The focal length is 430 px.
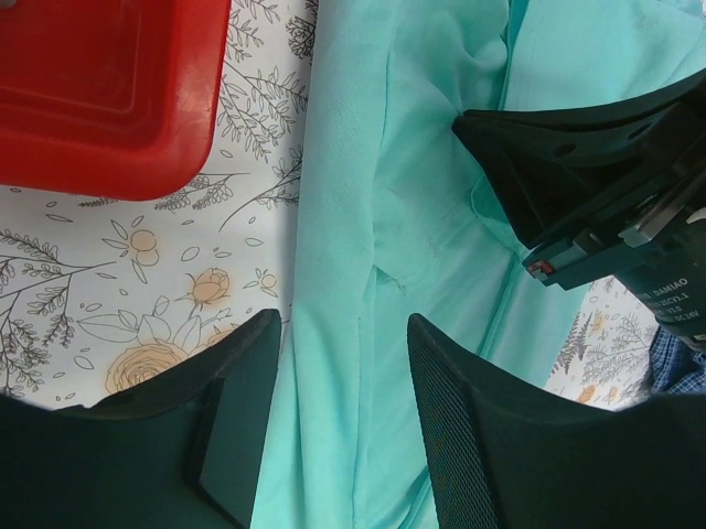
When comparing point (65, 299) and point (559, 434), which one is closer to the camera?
point (559, 434)

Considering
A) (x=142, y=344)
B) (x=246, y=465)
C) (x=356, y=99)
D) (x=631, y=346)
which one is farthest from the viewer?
(x=631, y=346)

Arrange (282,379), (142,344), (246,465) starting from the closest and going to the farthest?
(246,465), (142,344), (282,379)

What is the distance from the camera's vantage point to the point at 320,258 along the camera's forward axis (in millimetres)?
210

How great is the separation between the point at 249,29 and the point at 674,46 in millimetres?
283

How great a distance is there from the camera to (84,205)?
0.589ft

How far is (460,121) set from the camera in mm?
229

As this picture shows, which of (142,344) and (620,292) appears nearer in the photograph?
(142,344)

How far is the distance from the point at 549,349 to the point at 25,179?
0.344m

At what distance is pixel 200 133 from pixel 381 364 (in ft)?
0.659

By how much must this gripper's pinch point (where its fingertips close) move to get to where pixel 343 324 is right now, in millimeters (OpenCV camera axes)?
(1, 11, 76)

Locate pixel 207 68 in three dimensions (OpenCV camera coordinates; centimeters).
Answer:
(-3.6, -5.2, 11.2)

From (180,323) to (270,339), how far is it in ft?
0.334

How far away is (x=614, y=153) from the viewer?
14.5 cm

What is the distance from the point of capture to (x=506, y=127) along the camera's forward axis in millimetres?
206

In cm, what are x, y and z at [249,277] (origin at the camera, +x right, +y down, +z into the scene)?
(-4.8, 0.4, 22.2)

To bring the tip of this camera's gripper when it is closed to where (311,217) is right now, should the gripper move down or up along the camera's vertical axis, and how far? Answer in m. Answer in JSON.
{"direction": "up", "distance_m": 0.042}

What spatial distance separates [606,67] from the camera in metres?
0.267

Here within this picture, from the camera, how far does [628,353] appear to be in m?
0.419

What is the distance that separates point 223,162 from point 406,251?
112mm

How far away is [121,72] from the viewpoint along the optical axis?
164 mm

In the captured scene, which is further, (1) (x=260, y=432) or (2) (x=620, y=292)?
(2) (x=620, y=292)

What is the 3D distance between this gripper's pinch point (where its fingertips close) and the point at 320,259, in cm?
6.6

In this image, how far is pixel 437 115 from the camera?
0.739 ft

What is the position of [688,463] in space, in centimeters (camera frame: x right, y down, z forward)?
(2.5, 1.4, 3.1)

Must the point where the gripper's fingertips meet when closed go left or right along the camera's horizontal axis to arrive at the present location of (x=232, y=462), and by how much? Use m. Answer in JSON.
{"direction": "left", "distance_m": 0.022}

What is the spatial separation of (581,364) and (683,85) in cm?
30.2
